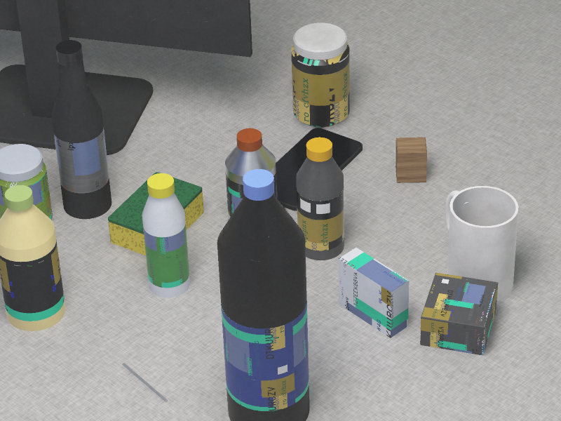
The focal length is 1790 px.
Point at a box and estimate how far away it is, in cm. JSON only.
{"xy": [373, 292], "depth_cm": 199.2}
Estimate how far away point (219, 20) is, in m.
2.23
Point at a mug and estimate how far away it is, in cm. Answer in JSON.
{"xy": [482, 235], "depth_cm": 198.9}
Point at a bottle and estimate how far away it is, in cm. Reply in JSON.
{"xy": [165, 238], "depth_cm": 202.1}
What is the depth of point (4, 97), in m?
2.39
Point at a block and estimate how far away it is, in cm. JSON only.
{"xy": [411, 160], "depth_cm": 221.2}
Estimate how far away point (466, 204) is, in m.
2.05
